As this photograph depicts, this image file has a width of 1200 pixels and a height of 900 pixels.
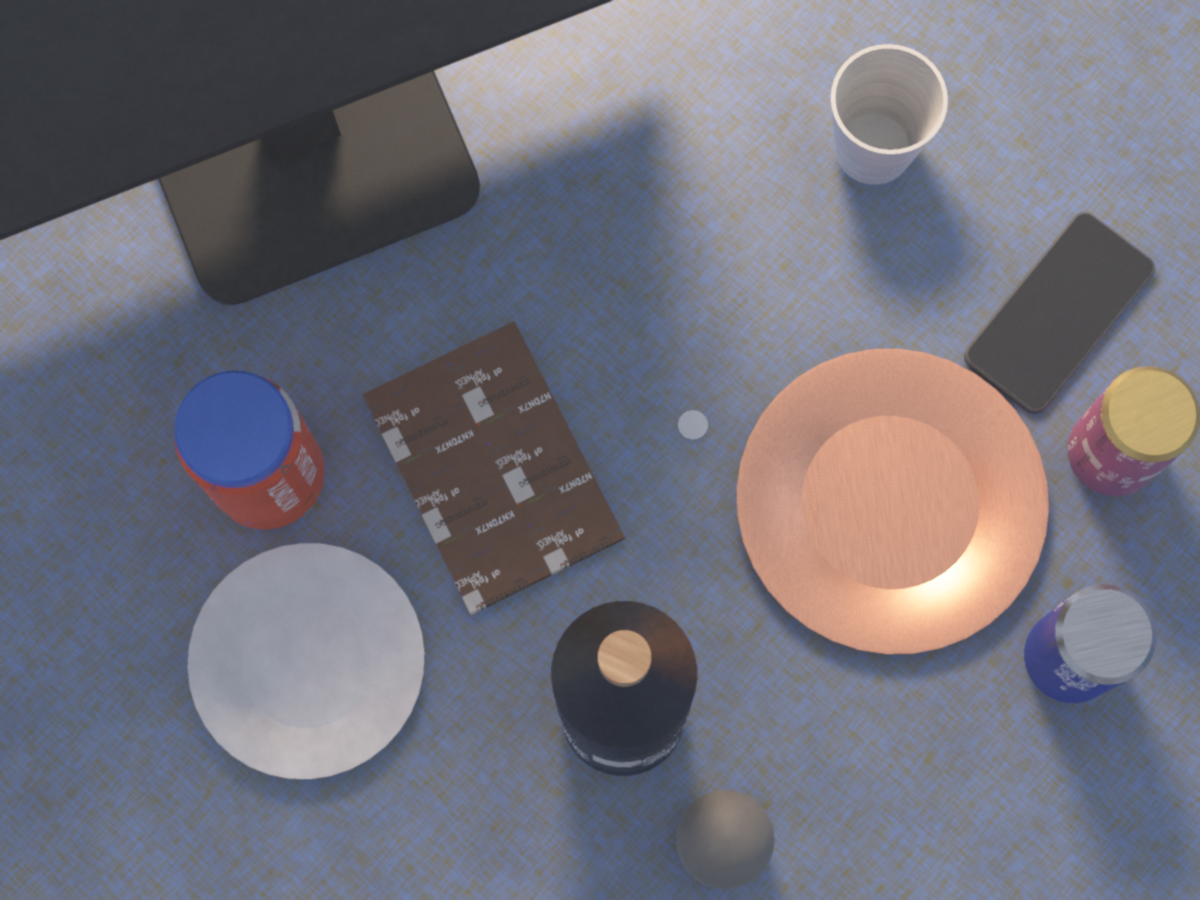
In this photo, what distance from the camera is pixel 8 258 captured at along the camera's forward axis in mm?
1615

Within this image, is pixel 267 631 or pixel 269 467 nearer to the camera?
pixel 269 467

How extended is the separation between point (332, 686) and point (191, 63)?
0.443 metres

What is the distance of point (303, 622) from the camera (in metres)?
1.550

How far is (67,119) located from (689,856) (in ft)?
2.068

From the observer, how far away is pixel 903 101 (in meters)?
1.599

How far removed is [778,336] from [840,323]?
46 mm

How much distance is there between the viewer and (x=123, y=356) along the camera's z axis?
1.598m

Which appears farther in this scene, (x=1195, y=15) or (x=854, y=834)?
(x=1195, y=15)

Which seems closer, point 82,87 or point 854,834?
point 82,87

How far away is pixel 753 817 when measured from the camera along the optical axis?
1463mm

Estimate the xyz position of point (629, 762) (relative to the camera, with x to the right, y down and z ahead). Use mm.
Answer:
(19, 202, 1412)

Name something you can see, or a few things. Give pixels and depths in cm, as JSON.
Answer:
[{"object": "can", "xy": [1133, 431], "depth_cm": 145.4}, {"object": "ball", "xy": [725, 839], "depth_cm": 145.2}]

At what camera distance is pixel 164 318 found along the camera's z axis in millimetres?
1604

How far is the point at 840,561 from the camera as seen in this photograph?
155.6cm

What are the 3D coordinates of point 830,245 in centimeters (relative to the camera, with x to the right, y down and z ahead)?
(17.0, -15.1, 161.2)

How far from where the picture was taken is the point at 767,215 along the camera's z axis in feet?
5.306

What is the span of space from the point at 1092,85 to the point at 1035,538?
0.352 m
